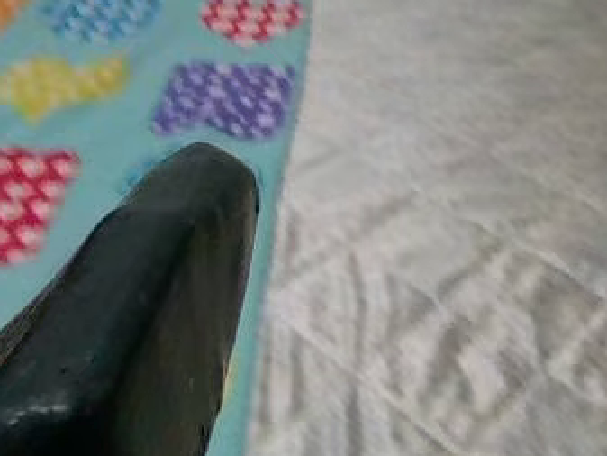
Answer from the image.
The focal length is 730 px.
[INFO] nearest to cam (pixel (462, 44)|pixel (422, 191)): pixel (422, 191)
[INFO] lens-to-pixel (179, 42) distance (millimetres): 858
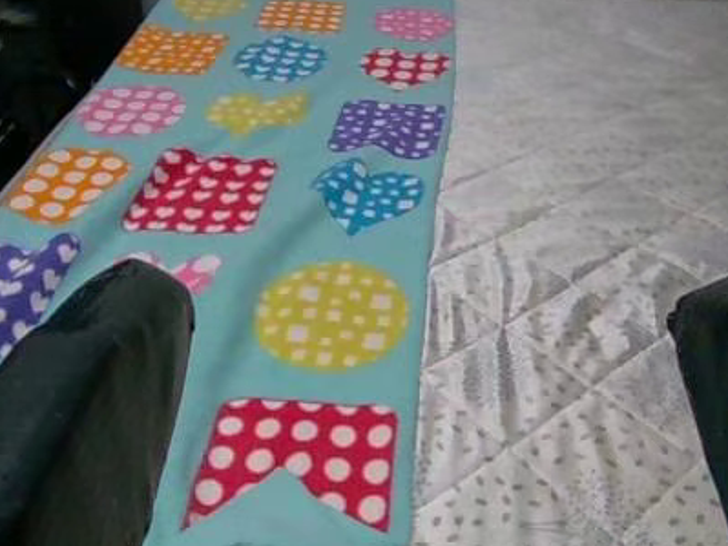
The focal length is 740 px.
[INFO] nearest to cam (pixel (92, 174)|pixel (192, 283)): pixel (192, 283)
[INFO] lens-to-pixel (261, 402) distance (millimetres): 579
